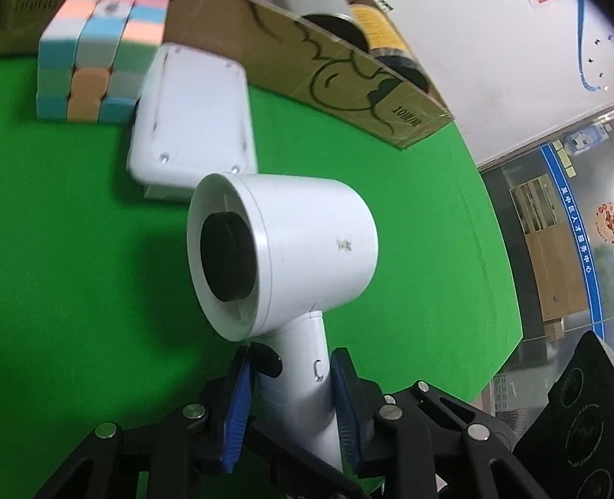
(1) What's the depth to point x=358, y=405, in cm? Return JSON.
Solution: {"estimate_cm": 7.5}
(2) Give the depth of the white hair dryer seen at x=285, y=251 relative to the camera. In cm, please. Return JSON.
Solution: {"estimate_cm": 8.4}
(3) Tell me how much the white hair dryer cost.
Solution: I can't tell what the hair dryer cost from this photo.
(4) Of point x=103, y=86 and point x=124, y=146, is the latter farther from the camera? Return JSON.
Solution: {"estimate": true}
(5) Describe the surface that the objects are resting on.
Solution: The objects are resting on a plain green tabletop.
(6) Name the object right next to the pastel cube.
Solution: A white, rounded rectangular case is right next to the pastel cube.
